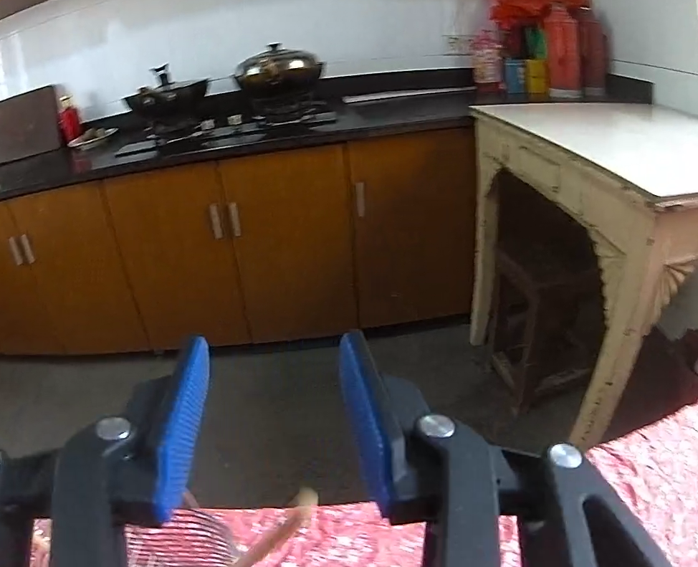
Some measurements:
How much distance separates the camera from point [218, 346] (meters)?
It's 1.504m away.

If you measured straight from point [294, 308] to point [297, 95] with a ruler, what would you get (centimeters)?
Close to 70.4cm.

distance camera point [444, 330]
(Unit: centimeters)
I'd say 157.3cm.

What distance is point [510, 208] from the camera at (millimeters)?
About 1251mm.

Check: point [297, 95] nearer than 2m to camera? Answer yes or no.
yes

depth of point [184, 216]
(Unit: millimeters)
1234mm from the camera.

